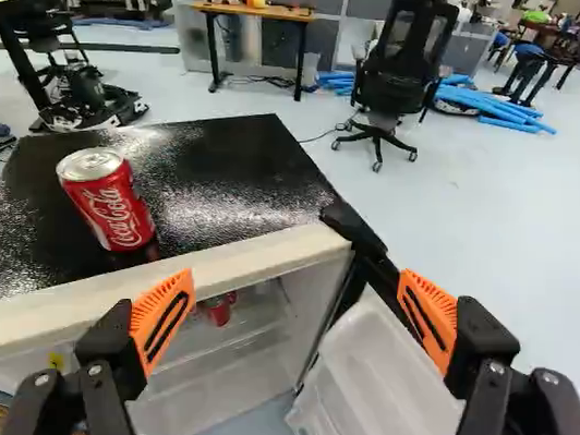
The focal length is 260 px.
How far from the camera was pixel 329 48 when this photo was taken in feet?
9.319

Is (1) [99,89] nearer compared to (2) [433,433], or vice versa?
(2) [433,433]

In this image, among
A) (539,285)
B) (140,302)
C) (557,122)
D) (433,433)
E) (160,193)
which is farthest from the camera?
(557,122)

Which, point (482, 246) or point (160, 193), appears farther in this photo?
point (482, 246)

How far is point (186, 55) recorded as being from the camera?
9.521 ft

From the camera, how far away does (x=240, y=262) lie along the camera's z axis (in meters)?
0.300

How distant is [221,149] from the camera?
0.468 metres

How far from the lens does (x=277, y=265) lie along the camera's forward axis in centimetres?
30.2

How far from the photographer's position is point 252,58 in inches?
112.46

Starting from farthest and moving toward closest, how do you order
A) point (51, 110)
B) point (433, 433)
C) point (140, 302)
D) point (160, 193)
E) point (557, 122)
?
point (557, 122) → point (51, 110) → point (160, 193) → point (433, 433) → point (140, 302)

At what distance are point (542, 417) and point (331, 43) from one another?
132.63 inches

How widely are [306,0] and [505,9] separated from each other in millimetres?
2270

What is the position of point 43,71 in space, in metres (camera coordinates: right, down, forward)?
(-2.293, -1.359, 2.385)

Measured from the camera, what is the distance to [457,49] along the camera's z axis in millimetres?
2883

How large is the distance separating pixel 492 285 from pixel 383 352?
1329 mm

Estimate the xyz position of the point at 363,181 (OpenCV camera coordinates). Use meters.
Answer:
(0.514, -0.251, 1.812)

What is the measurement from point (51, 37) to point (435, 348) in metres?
3.310

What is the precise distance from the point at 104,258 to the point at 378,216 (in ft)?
4.848

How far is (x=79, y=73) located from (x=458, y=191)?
107.37 inches

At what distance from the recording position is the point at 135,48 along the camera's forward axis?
3.445 m

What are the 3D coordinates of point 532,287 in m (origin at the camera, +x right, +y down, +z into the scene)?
(1.237, 0.356, 1.288)

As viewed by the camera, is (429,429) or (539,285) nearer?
(429,429)

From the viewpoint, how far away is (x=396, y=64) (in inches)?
62.78
